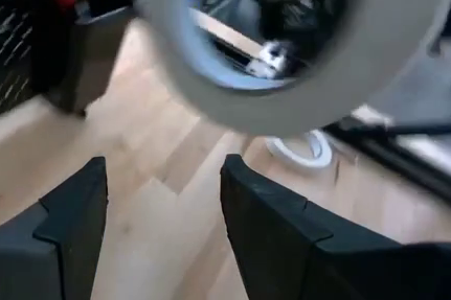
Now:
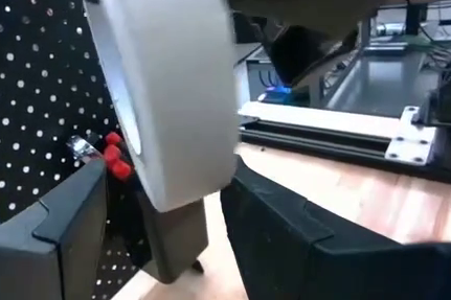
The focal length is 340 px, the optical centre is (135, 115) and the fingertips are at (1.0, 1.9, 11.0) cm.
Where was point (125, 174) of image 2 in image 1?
[68, 1]
